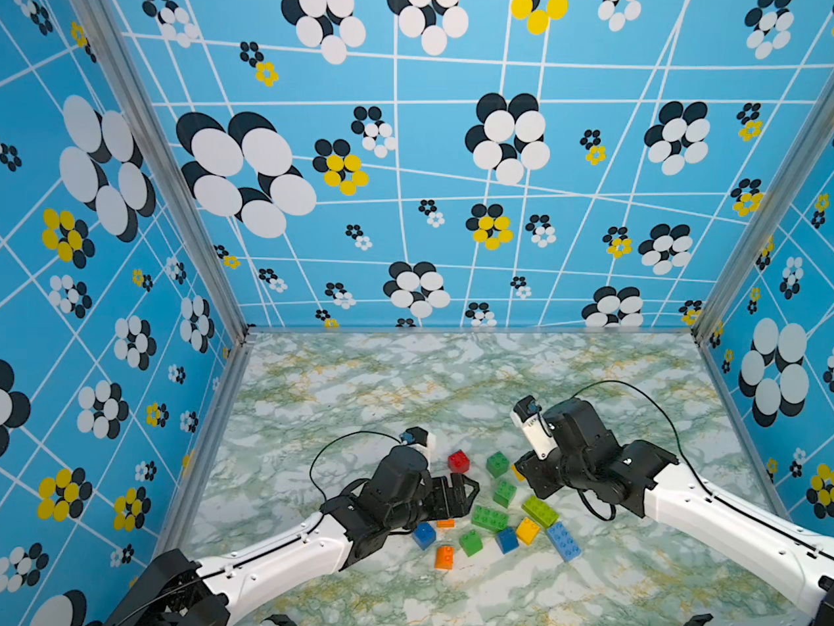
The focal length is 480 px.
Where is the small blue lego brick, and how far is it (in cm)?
(507, 541), 88.3 cm
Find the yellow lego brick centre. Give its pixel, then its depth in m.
(528, 530), 0.882 m
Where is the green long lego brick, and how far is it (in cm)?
(486, 517), 90.1 cm
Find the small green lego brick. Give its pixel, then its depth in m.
(471, 541), 0.872 m
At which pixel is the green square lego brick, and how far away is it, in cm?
(497, 463), 95.4 cm
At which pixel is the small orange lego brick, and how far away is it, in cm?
(444, 559), 84.6 cm
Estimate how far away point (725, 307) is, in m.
1.167
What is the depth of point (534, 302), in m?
1.210
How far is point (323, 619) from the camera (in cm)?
80.8
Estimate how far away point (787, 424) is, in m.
0.982
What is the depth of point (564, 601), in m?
0.825
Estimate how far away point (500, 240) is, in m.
1.079
